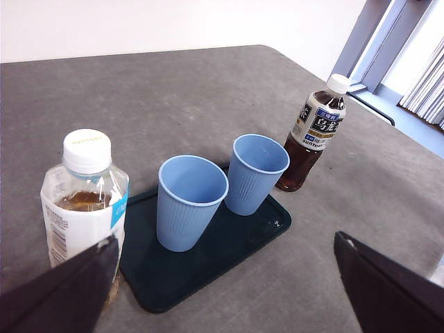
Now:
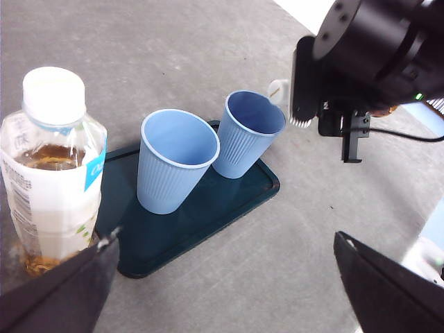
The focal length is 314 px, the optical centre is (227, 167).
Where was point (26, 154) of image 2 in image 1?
[64, 199]
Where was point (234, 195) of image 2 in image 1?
[247, 232]
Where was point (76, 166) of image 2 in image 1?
[104, 207]
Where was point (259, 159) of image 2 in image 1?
[269, 196]
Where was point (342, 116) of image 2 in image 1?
moved
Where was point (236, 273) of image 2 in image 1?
[252, 307]
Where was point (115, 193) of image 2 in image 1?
[137, 234]
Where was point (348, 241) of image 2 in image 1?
on the gripper
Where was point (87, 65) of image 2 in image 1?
[112, 122]
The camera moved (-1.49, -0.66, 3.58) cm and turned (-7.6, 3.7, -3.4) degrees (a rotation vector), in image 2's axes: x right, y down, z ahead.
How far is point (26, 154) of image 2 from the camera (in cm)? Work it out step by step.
In image 1: (64, 199)
Lens distortion: small
Corrected for the turn = (64, 199) rotated by (7.6, -3.7, 3.4) degrees = (37, 147)
Shift in x = 37 - 26 = 11 px
Pixels from centre = 37 - 227 = -190 px
Depth = (focal length · move right - pixels from centre · move ahead) / shift = (314 · (-1.49) - (-190) · 3.58) / 11 = (-467.86 - (-680.2)) / 11 = 212.34 / 11 = 19.3 cm
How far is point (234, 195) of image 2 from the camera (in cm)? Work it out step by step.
In image 1: (247, 232)
Lens distortion: small
Corrected for the turn = (247, 232) rotated by (7.6, -3.7, 3.4) degrees = (224, 190)
Shift in x = 224 - 234 = -10 px
Pixels from centre = 224 - 227 = -3 px
Depth = (focal length · move right - pixels from centre · move ahead) / shift = (314 · (-1.49) - (-3) · 3.58) / (-10) = (-467.86 - (-10.74)) / (-10) = -457.12 / (-10) = 45.7 cm
